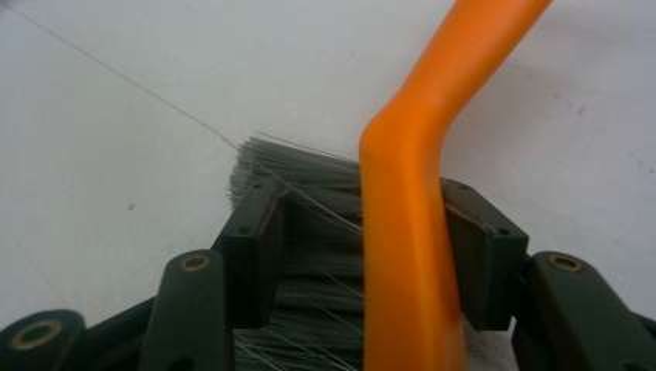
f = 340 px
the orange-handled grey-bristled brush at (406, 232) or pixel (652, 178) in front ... orange-handled grey-bristled brush at (406, 232)
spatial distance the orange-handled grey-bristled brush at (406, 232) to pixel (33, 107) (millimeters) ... 222
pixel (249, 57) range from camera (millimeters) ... 164
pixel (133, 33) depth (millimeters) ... 193
